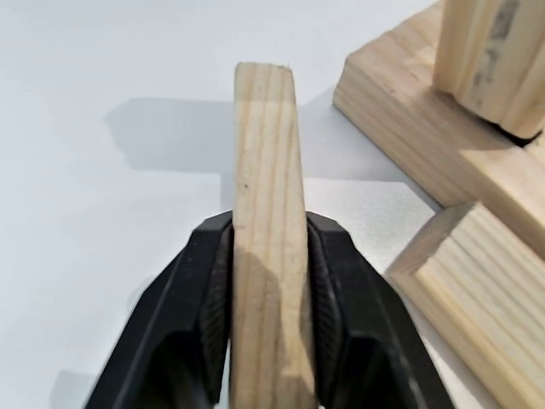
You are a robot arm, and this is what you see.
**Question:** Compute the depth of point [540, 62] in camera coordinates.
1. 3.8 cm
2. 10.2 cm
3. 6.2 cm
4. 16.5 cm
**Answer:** 3

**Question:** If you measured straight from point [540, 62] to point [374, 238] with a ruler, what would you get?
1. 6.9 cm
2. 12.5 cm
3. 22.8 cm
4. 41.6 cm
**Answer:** 1

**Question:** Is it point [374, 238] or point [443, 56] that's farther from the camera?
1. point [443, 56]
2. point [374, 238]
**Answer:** 2

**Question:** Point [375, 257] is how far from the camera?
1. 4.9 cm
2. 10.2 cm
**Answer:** 2

